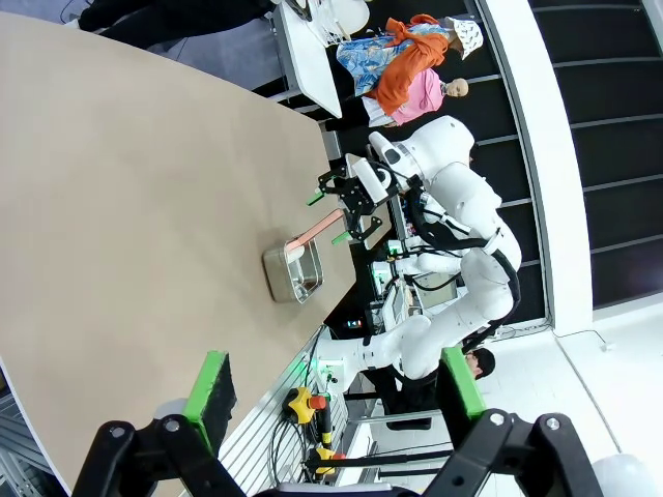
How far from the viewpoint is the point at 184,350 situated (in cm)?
46.8

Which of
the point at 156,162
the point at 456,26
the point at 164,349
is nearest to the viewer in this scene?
the point at 164,349

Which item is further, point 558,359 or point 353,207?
point 558,359

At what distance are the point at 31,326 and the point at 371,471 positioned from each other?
58.23 inches

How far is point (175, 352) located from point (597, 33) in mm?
5591

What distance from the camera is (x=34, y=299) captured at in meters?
0.274

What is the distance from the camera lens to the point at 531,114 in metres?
3.935

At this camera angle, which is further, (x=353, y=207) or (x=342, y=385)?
(x=342, y=385)

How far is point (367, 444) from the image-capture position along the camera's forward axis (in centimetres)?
143.2

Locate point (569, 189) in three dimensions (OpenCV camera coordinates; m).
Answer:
(2.972, -0.800, 3.974)

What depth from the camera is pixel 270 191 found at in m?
0.818

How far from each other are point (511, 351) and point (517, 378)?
2.043 ft

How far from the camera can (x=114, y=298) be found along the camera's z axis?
1.223 feet

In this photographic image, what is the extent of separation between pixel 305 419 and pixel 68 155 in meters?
0.860

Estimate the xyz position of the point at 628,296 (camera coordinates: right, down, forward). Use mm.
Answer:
(4099, 580, 3993)

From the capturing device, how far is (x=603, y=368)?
10.739 feet

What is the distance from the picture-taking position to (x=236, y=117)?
28.32 inches

